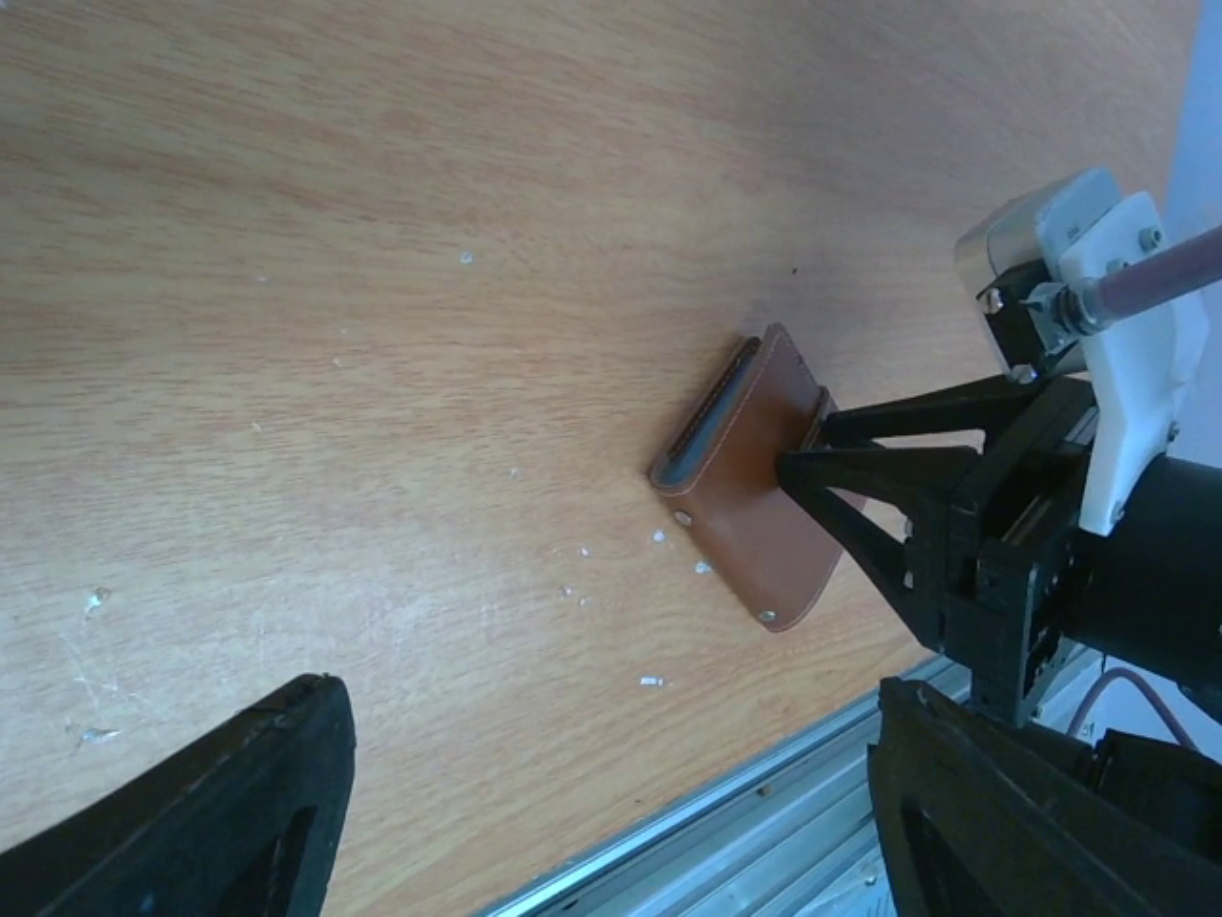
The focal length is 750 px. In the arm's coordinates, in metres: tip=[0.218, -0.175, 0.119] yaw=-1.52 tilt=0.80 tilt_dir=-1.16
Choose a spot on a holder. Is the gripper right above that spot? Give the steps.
Holder: at (757, 488)
Where the gripper would land: (285, 528)
Error right in the picture ≈ 0.158 m
Error up in the picture ≈ -0.013 m (measured parallel to the ground, though from here the point appears above the landing spot)
Picture right, in the arm's axes = (cos(yaw), sin(yaw)) = (cos(-1.52), sin(-1.52)) = (0.051, -0.999)
Picture up, in the arm's axes = (-sin(yaw), cos(yaw)) = (0.999, 0.051)
Move = error right × picture right + error up × picture up = 0.158 × (0.051, -0.999) + (-0.013) × (0.999, 0.051) = (-0.005, -0.159) m
Target = tip + move = (0.218, -0.175) + (-0.005, -0.159) = (0.213, -0.334) m
Length of the move = √((-0.005)² + (-0.159)²) = 0.159 m
Lined up (within 0.02 m)? 0.159 ≥ 0.02, so no
